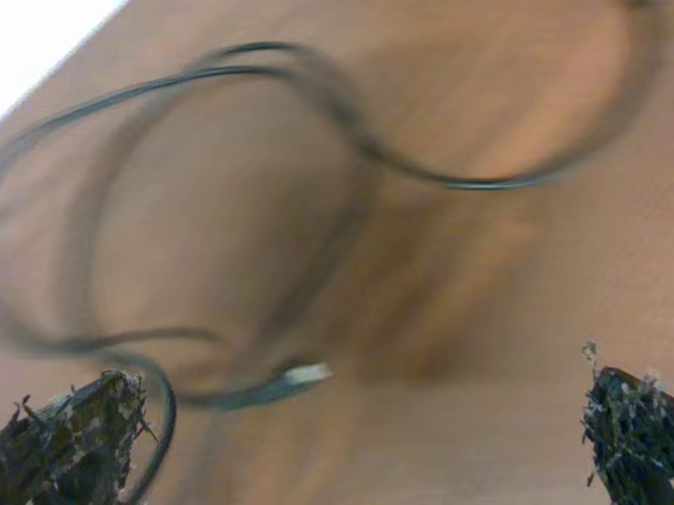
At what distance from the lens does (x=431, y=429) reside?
0.189 metres

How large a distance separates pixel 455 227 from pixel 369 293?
0.170 ft

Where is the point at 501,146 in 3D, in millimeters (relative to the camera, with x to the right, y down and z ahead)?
(83, -53, 225)

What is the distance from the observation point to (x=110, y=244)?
267 mm

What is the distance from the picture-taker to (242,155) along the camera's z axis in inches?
10.43

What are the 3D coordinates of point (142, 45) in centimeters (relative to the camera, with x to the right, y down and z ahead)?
(-13.6, -14.5, 32.2)

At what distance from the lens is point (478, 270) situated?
0.677ft

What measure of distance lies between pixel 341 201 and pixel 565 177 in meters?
0.109

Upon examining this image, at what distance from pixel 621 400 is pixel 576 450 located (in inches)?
4.37

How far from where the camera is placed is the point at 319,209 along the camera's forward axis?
23.9 cm

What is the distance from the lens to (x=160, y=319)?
24.1 cm

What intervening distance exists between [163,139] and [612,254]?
0.256m

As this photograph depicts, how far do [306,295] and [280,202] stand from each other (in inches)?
2.18

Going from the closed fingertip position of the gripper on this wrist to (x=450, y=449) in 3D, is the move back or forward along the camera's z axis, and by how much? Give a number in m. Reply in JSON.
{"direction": "forward", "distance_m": 0.089}

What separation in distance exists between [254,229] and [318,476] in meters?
0.124

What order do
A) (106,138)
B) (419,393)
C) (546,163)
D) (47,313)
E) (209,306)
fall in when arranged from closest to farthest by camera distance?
(419,393)
(546,163)
(209,306)
(47,313)
(106,138)

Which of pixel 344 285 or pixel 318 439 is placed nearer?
pixel 318 439

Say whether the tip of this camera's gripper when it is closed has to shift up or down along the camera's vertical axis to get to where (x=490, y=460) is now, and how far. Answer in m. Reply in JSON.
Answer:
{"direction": "down", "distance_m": 0.049}

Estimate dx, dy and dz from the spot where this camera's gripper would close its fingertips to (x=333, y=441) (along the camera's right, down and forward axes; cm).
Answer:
(-0.4, 4.7, 10.3)

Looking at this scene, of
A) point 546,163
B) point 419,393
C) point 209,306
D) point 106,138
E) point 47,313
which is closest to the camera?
point 419,393

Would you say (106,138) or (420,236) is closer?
(420,236)

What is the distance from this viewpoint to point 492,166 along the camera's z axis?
222 mm

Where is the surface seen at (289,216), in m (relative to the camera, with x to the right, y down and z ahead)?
(-0.025, -0.019, 0.242)

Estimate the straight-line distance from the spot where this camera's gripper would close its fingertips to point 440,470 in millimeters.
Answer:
110

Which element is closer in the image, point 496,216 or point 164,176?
point 496,216

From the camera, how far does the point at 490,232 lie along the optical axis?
0.211m

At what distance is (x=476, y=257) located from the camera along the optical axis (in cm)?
20.9
